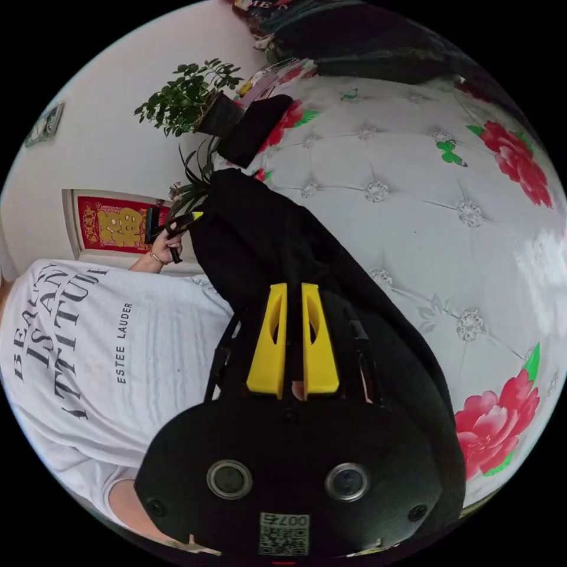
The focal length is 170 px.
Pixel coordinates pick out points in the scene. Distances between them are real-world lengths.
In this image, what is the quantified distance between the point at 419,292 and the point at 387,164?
0.642ft

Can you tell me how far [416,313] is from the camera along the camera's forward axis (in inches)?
6.91

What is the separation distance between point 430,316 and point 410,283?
2.01 inches

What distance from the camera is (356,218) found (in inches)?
9.09

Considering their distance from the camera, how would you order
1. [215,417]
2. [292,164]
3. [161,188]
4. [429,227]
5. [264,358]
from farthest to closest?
[161,188] → [292,164] → [429,227] → [264,358] → [215,417]

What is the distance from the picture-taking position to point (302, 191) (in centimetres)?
29.9

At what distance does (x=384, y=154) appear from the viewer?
0.179 meters

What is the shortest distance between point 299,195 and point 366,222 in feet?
0.501

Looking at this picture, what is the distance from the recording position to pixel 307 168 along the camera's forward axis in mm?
286

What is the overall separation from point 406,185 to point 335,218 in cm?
12.8

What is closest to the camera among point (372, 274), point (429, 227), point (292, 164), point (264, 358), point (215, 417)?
point (215, 417)

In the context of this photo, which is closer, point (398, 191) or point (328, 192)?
point (398, 191)

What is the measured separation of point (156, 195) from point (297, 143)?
4.839 feet

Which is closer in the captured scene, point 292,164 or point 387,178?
point 387,178

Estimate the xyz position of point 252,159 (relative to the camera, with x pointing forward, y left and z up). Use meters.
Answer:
(0.412, 0.101, 0.398)

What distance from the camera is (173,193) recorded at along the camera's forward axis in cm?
96.0

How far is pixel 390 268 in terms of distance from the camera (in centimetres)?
20.1

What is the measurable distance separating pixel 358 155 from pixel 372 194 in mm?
85

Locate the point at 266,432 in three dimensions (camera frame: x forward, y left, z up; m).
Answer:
(0.040, 0.006, -0.044)

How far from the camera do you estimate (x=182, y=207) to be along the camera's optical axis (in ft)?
3.495

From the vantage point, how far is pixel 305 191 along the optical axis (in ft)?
0.964

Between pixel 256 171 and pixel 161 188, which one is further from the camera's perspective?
pixel 161 188

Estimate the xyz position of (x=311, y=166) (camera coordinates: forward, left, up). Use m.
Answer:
(0.279, -0.053, 0.248)
